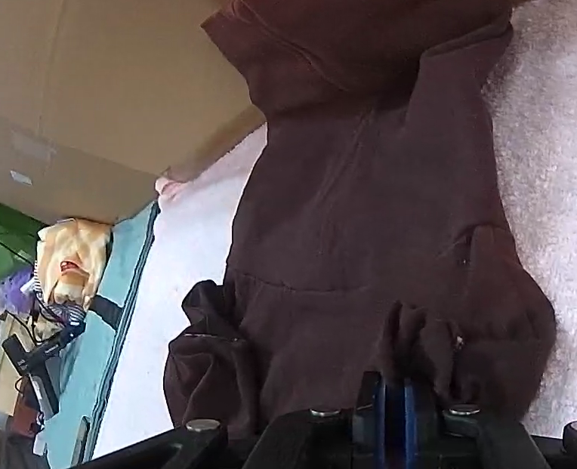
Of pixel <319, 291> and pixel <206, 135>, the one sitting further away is pixel <206, 135>.
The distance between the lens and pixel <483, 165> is 6.6 inches.
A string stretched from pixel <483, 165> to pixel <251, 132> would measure 11.6 inches.
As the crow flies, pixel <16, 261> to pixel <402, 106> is 58.0 inches.
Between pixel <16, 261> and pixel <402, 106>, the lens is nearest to pixel <402, 106>.
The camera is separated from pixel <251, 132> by 17.4 inches.
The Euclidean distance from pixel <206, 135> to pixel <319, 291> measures 10.4 inches.
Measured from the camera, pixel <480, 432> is 3.5 inches away.
